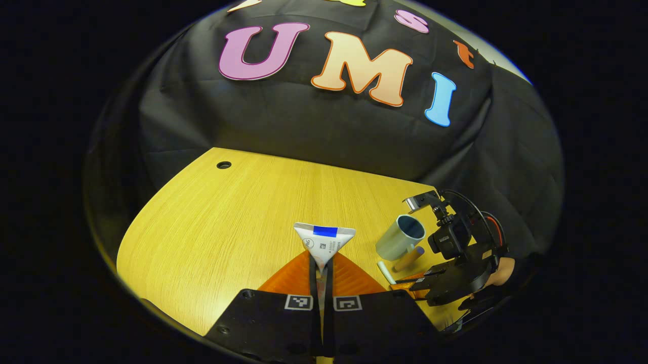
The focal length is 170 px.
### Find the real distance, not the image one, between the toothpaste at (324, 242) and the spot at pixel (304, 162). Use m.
About 0.541 metres

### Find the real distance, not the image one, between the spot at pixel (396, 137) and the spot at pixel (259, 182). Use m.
About 0.534 metres

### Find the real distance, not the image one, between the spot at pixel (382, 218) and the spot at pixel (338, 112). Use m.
About 0.421 metres

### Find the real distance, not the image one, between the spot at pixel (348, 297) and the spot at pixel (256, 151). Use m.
About 0.633 metres

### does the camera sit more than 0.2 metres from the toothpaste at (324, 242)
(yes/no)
No

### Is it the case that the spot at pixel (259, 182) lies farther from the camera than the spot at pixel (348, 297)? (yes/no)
Yes

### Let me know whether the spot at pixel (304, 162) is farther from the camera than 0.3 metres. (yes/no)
Yes

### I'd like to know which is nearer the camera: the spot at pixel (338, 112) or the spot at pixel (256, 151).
The spot at pixel (338, 112)

